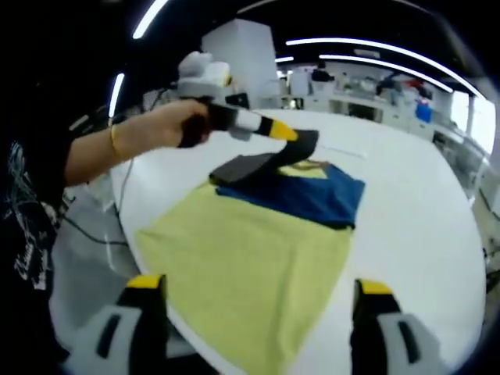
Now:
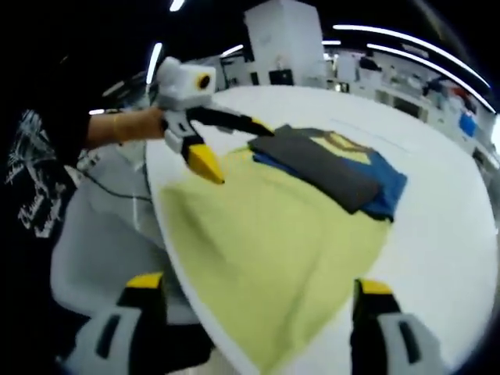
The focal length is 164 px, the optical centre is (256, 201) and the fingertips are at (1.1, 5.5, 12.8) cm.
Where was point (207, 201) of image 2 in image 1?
[180, 239]
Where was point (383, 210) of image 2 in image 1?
[343, 219]
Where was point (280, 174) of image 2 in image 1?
[243, 204]
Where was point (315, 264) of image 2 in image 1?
[287, 281]
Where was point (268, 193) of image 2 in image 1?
[234, 223]
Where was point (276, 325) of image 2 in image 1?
[264, 339]
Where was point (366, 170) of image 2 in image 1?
[323, 184]
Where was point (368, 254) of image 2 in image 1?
[334, 264]
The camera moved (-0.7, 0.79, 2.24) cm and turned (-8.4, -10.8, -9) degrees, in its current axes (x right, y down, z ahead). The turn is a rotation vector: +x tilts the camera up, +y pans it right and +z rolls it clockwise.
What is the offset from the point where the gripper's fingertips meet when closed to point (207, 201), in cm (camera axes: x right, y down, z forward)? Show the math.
In image 1: (180, 239)
Lens distortion: small
Without the rotation = (180, 239) rotated by (8.4, 10.8, 9) degrees = (213, 204)
Parallax in x = 213 - 207 = 6 px, too small to triangulate
Depth ≈ 27.9 cm
Right of the camera ≈ -8.7 cm
Down from the camera ≈ 0.1 cm
Offset = (right, down, depth) - fingertips = (-8.7, 0.1, 27.9) - (1.1, 5.5, 12.8) = (-9.8, -5.4, 15.1) cm
Between the fingers? no
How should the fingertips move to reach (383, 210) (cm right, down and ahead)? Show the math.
In image 1: (343, 219)
Lens distortion: too large to triangulate
Depth ≈ 19.1 cm
Right of the camera ≈ 18.7 cm
Down from the camera ≈ 1.3 cm
Offset = (right, down, depth) - fingertips = (18.7, 1.3, 19.1) - (1.1, 5.5, 12.8) = (17.6, -4.2, 6.3) cm
Between the fingers? no
